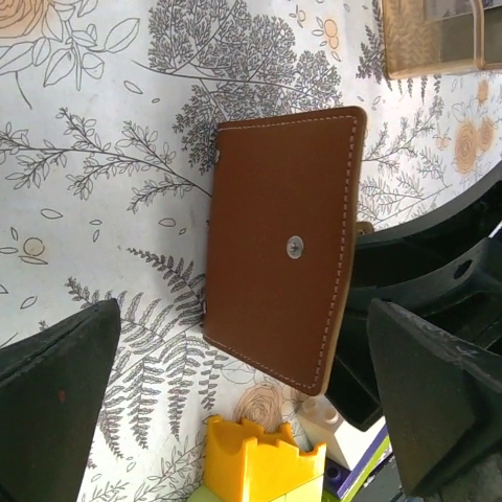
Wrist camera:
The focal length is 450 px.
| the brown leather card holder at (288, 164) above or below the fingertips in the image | above |
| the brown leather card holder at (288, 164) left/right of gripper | right |
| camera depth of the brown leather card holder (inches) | 6.9 |
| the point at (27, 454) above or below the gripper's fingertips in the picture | below |
